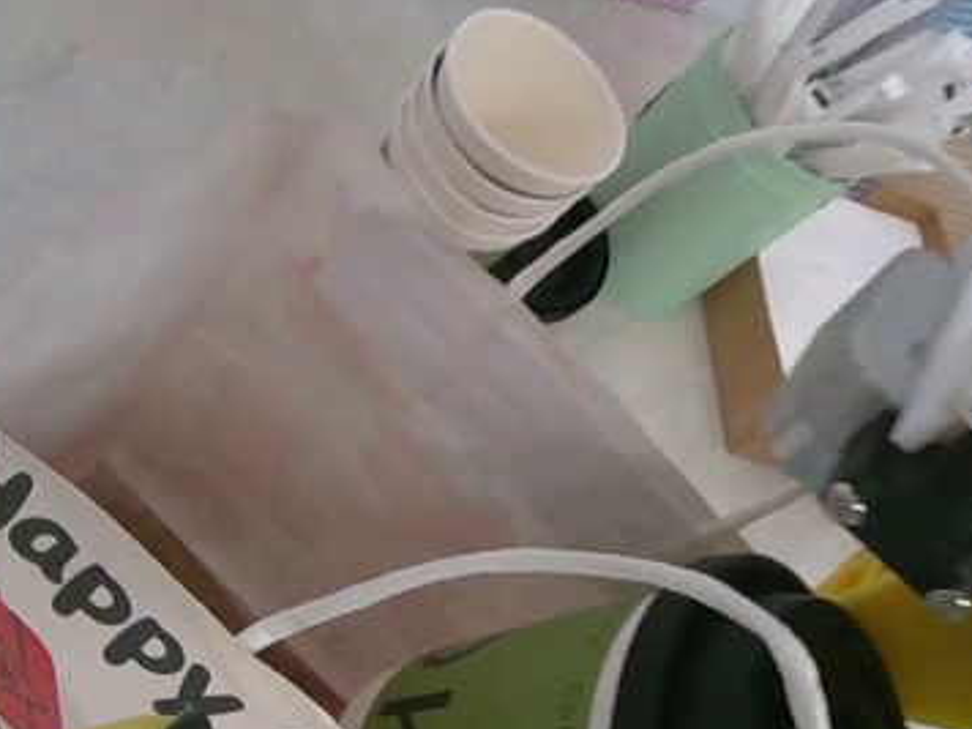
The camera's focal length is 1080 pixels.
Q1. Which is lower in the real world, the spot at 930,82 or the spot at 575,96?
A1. the spot at 575,96

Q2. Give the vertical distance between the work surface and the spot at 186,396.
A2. 12.0 cm

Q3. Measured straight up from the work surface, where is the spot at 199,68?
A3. 0.0 cm

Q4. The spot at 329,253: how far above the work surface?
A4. 22.7 cm

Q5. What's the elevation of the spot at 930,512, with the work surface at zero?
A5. 36.5 cm

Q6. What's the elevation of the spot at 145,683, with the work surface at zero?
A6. 23.3 cm

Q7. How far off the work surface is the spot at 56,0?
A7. 0.0 cm

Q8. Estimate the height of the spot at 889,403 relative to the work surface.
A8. 36.6 cm

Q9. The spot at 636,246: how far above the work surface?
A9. 4.8 cm

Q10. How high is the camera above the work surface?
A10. 44.8 cm

